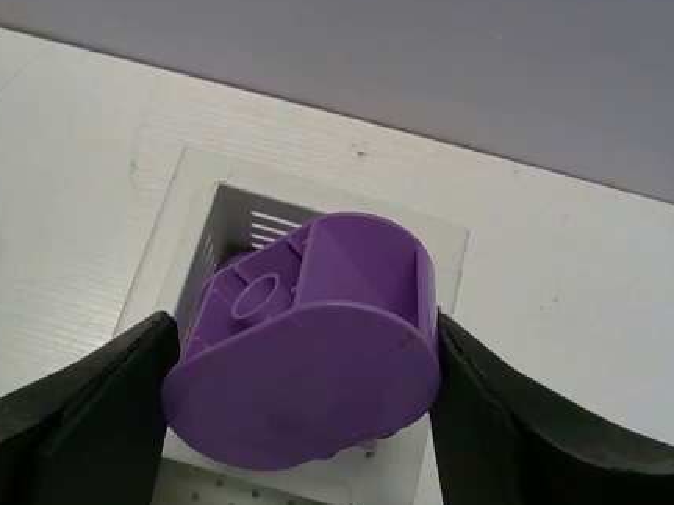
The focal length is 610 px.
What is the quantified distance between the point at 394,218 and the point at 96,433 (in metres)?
0.143

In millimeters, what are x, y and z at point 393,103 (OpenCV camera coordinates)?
(33, -86, 358)

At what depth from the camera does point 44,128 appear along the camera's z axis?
0.352 metres

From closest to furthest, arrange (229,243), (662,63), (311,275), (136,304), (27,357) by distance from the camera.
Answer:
(311,275) < (136,304) < (229,243) < (662,63) < (27,357)

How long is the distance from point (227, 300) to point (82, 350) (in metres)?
0.210

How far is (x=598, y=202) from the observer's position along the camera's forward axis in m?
0.382

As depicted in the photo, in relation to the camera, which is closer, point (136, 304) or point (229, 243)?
point (136, 304)

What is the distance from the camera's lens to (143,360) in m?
0.119

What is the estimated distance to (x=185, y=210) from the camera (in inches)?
8.26

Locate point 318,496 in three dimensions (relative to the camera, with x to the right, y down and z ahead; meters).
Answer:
(-0.006, 0.075, 0.186)

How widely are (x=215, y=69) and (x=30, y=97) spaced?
0.360 feet

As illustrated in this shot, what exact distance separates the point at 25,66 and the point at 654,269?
15.69 inches

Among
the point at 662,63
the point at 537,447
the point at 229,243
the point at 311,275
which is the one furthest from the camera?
the point at 662,63

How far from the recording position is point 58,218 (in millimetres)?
337

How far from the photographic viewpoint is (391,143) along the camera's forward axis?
0.377 metres

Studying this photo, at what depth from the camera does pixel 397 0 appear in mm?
284

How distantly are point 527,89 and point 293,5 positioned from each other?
128 mm

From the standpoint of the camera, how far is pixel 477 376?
0.343ft

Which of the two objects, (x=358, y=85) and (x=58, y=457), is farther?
(x=358, y=85)

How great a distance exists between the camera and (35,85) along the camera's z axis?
360 mm

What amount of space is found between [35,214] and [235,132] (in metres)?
0.122

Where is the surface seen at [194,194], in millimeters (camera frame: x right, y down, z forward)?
(-49, -20, 212)

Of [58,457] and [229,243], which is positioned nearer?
[58,457]
